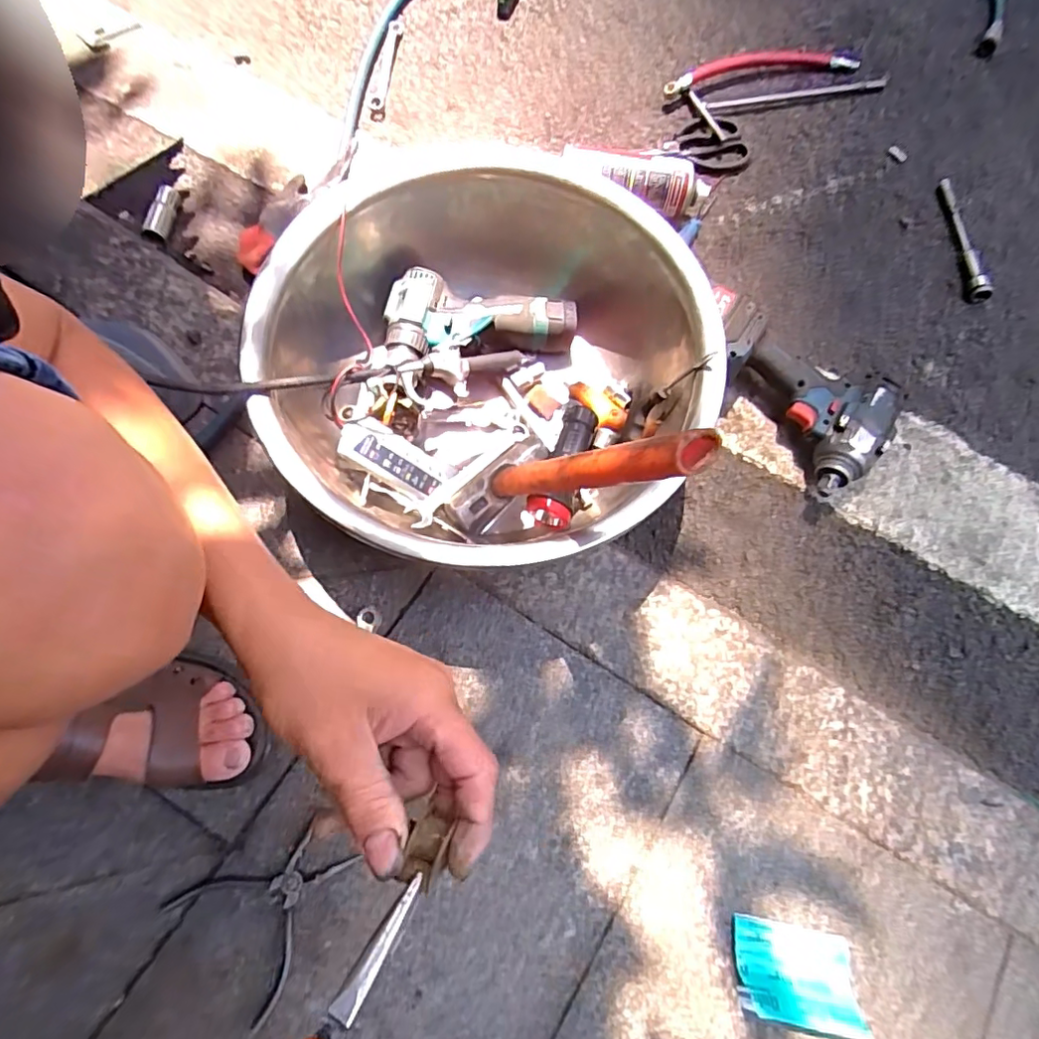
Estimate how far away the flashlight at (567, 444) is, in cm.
57.8
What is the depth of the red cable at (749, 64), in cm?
83.6
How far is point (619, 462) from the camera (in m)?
0.416
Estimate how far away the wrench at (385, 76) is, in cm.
79.8
